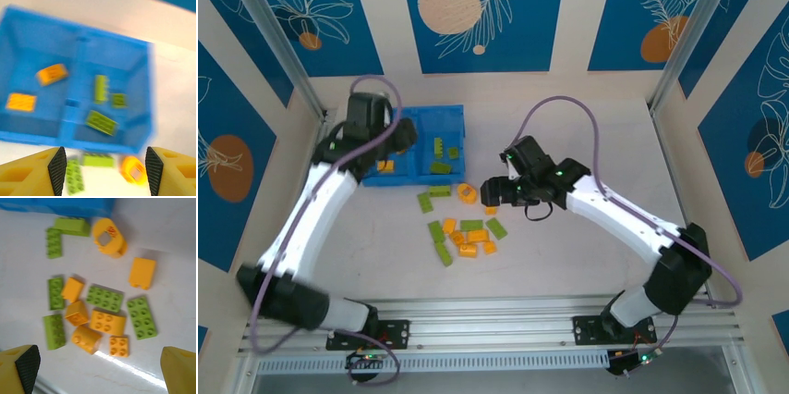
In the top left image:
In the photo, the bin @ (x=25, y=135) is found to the left of the gripper.
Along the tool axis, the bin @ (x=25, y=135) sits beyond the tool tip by 16.4 centimeters.
